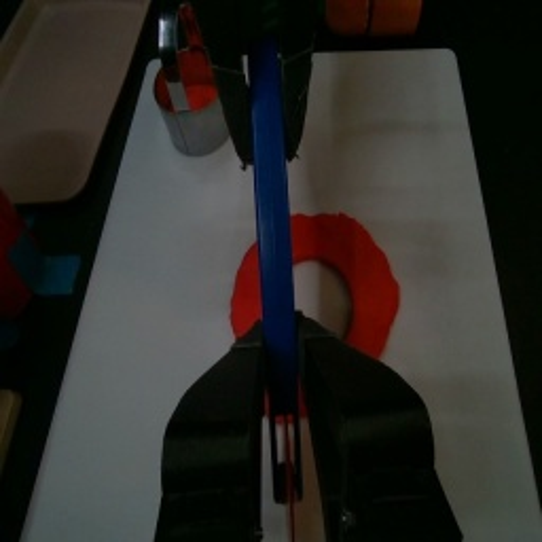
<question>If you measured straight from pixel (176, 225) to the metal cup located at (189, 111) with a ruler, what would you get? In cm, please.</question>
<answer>6.1</answer>
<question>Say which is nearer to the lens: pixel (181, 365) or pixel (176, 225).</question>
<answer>pixel (181, 365)</answer>
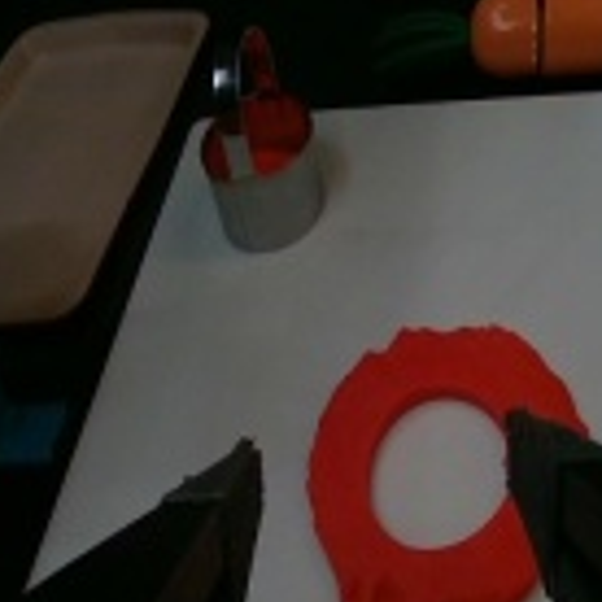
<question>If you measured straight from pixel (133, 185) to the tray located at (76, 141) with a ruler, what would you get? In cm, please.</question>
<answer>7.5</answer>
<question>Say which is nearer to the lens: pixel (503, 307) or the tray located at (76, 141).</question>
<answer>pixel (503, 307)</answer>
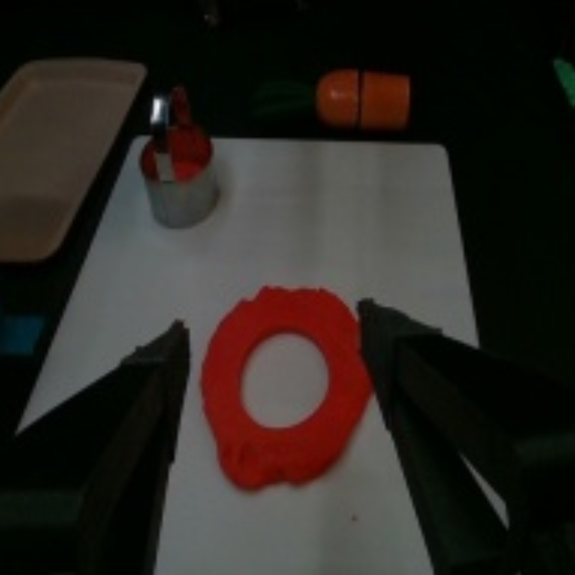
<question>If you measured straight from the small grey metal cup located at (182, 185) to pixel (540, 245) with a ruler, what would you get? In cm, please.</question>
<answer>25.3</answer>
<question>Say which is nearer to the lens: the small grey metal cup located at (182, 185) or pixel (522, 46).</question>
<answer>small grey metal cup located at (182, 185)</answer>
